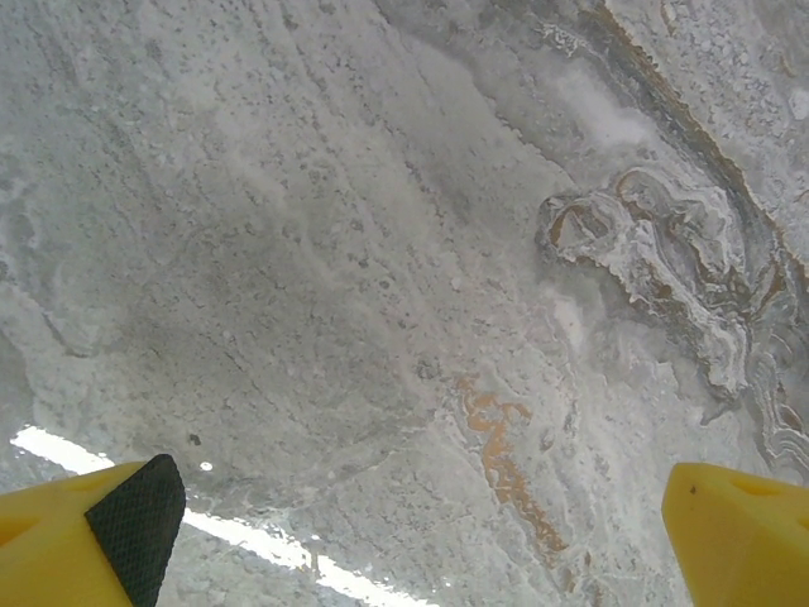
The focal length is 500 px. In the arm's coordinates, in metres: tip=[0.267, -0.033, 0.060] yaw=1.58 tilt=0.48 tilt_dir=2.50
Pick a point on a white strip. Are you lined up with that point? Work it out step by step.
White strip: at (276, 546)
Where the gripper would land: (365, 416)
Offset right in the image ~ -0.025 m
Offset up in the image ~ -0.035 m
Image right, in the arm's axes = (cos(yaw), sin(yaw)) = (cos(1.58), sin(1.58)) = (-0.009, 1.000)
Image up, in the arm's axes = (-sin(yaw), cos(yaw)) = (-1.000, -0.009)
Move = offset right * image right + offset up * image up = -0.025 * (-0.009, 1.000) + (-0.035) * (-1.000, -0.009) = (0.035, -0.025) m
Target = tip + move = (0.267, -0.033) + (0.035, -0.025) = (0.302, -0.058) m
Length of the move = sqrt(0.035**2 + (-0.025)**2) = 0.043 m
Lined up (within 0.02 m)? 0.043 >= 0.02, so no
